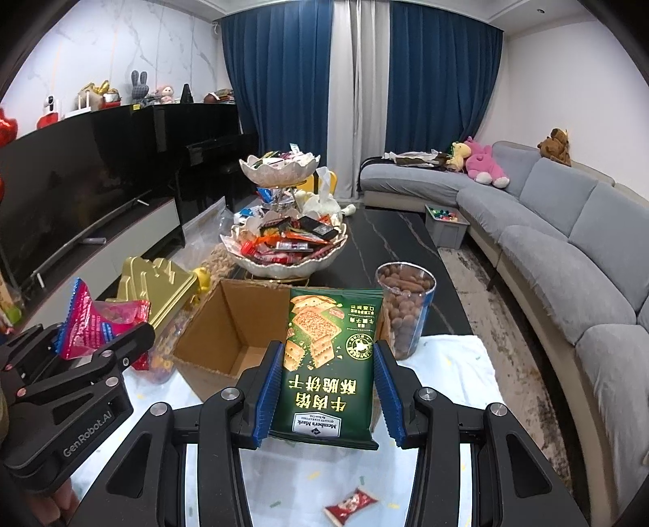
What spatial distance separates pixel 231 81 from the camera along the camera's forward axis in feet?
6.282

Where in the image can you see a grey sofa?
[568,251]

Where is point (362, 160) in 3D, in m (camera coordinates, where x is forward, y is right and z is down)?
(2.317, 0.346, -1.197)

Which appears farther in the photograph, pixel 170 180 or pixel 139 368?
pixel 170 180

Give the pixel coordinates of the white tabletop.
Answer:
[454,365]

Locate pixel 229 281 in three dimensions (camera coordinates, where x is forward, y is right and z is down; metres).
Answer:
(0.332, -0.137, 0.004)

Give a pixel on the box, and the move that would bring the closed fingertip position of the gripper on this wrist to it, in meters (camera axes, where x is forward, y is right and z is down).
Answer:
[226,324], offset (0.229, -0.156, 0.034)

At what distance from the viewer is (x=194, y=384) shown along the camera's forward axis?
0.243 metres

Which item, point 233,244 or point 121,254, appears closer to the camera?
point 233,244

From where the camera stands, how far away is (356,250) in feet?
2.355

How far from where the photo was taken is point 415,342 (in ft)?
1.282

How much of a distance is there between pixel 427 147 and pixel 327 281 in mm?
2322

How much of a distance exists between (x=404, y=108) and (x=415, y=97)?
0.582ft

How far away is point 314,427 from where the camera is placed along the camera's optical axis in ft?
0.293

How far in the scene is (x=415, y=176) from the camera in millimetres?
1660

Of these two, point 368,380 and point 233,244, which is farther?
point 233,244

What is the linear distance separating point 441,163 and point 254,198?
1.828 m

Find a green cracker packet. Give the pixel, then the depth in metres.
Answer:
(328, 361), 0.109 metres

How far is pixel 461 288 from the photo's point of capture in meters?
1.209

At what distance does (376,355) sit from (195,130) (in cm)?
231.1

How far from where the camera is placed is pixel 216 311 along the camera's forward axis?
0.327 m
